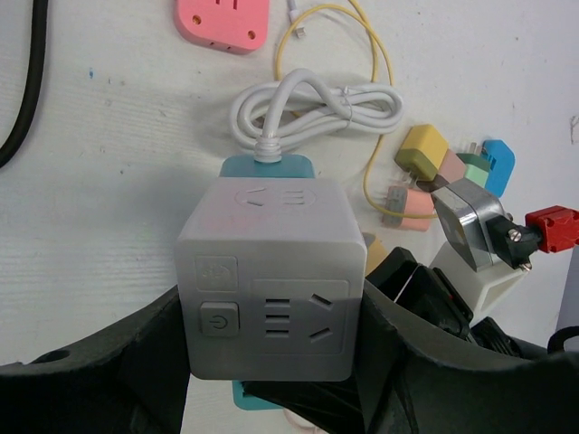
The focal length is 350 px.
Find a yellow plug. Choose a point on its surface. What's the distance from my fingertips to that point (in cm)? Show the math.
Where the fingertips would meet: pixel (275, 278), depth ≈ 14.8 cm
Yellow plug: pixel (421, 154), depth ≈ 34.6 cm
Ahead = object depth − fingertip depth = 34.6 − 14.8 = 19.8 cm
Right of the fingertips ≈ 13.2 cm
Down from the fingertips ≈ -8.9 cm
Total distance = √(ahead² + right² + down²) = √(19.8² + 13.2² + (-8.9)²) = 25.4 cm
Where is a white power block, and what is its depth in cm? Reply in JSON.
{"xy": [270, 250], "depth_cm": 10.4}
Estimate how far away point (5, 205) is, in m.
0.211
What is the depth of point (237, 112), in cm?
25.3
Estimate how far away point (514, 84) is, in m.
0.449
